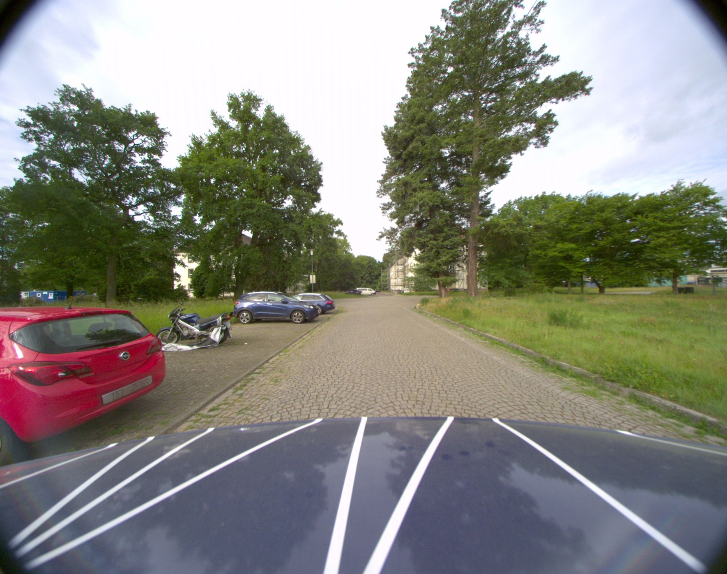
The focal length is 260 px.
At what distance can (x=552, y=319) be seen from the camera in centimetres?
816

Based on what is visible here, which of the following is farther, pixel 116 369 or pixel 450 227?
pixel 450 227

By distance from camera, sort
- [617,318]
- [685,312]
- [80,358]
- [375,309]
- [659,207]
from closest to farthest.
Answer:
[80,358]
[617,318]
[685,312]
[375,309]
[659,207]

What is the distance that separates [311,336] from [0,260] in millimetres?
44670

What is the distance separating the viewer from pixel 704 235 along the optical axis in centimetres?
2034

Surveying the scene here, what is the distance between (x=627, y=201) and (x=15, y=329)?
37.1 metres

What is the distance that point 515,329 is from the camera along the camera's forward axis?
7885 mm

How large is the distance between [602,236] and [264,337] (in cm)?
3416

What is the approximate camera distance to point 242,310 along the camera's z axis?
12489mm

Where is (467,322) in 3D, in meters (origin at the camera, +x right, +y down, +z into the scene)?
(4.30, 1.36, 10.66)

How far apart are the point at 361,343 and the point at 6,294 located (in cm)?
4668

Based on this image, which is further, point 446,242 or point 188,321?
point 446,242

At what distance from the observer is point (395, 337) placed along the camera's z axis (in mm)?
8750

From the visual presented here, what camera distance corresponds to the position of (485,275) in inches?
916

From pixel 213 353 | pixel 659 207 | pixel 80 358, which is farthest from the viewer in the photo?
pixel 659 207

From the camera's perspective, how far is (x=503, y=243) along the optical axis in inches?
857

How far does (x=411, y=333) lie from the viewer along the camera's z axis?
31.6 ft

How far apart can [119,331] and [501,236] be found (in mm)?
22649

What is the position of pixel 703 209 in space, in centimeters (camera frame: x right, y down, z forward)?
(2845, -674, 2147)

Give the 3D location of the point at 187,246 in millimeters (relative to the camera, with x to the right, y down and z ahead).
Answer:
(-15112, -3712, 21778)

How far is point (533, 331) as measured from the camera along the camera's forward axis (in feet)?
25.6

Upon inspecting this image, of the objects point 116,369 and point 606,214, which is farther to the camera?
point 606,214

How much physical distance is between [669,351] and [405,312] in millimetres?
13011
